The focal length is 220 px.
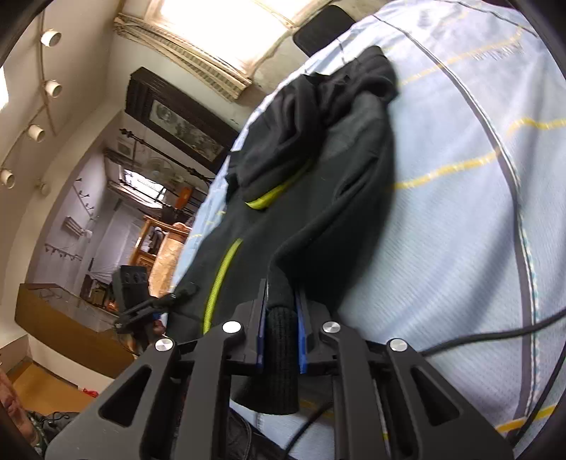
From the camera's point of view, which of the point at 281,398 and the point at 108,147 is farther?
the point at 108,147

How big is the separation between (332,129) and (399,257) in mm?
189

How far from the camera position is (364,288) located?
12.6cm

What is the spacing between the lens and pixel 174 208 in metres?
3.600

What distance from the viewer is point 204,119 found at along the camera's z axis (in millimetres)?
1764

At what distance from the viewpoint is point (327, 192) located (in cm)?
18.9

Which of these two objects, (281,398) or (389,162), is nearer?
(281,398)

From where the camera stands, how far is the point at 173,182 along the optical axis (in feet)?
9.482

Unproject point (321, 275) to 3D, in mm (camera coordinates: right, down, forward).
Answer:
(26, 28, 136)

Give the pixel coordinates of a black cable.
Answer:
(495, 336)

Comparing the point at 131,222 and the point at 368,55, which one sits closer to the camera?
the point at 368,55

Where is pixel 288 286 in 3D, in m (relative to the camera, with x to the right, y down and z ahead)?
(0.004, 0.030, 0.117)

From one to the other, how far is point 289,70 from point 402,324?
176.2cm

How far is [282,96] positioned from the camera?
1.048ft

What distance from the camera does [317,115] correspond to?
24.9 cm

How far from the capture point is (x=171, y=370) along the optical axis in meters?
0.056

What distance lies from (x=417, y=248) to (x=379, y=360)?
71 mm

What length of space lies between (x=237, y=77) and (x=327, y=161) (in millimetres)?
1615
